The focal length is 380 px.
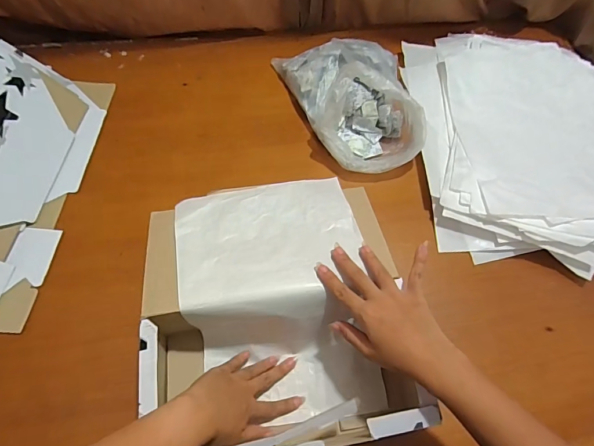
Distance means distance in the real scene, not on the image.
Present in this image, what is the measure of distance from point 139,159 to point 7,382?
334mm

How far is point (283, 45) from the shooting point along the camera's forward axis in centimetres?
71.3

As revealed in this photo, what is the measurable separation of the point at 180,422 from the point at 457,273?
403mm

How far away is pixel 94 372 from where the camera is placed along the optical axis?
1.572 ft

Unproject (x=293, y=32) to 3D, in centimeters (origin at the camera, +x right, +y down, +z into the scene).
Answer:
(-0.7, -36.5, 73.4)

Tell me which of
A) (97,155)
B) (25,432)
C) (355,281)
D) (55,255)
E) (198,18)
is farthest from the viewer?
(198,18)

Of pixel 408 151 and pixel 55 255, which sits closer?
pixel 55 255

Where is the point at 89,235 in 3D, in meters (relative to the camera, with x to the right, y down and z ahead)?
(-0.288, 0.017, 0.535)

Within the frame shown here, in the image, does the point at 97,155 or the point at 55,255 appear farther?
the point at 97,155

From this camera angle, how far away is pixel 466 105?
632 millimetres

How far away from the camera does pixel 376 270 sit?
40.7 centimetres

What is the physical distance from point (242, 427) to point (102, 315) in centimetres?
25.3

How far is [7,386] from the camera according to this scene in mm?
453

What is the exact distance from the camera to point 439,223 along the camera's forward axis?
0.553 meters

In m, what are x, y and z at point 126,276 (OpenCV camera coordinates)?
(-0.233, 0.073, 0.528)

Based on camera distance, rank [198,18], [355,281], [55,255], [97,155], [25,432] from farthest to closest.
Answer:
[198,18]
[97,155]
[55,255]
[25,432]
[355,281]

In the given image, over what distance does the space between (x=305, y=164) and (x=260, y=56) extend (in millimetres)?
242

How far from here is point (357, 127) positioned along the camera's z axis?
2.016 feet

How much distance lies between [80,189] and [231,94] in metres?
0.283

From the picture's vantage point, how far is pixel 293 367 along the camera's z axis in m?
0.466

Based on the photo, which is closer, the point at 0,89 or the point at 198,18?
the point at 0,89

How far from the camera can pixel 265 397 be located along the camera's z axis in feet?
1.474

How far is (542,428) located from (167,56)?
29.26 inches
